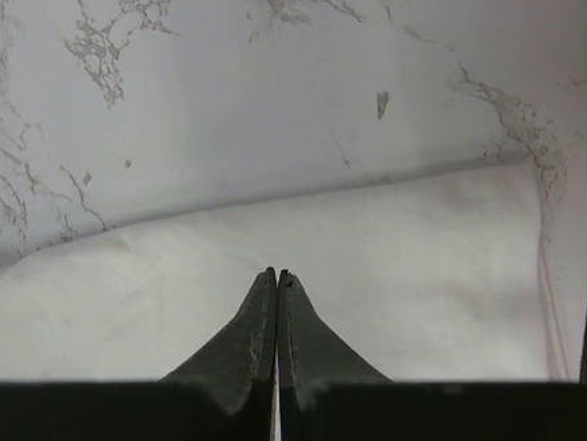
how about the spot at pixel (81,317), is it farther than 16 inches from the camera
=> No
how far away is the spot at pixel (464,23) from the camera in this shot
Roughly is fine.
=> 10 inches
Depth to the spot at pixel (266,101), please. Roughly is fine.
=> 11 inches
In three-dimensional space, how far apart are the spot at pixel (81,317) and the spot at pixel (464,23)? Roughly is fine.
=> 10 inches
